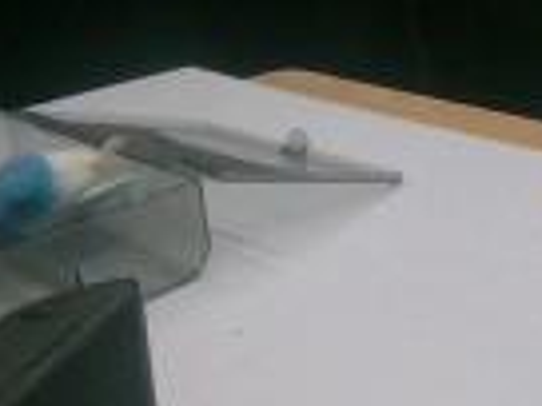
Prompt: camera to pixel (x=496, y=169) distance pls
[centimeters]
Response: 49.2 centimeters

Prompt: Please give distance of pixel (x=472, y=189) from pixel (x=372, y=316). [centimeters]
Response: 14.3 centimeters

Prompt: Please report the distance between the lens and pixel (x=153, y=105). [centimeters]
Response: 66.8 centimeters

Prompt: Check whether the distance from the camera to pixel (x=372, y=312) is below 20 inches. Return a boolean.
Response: true

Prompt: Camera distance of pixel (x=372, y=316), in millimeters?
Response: 352 millimeters

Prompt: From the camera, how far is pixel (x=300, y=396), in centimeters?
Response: 30.5 centimeters

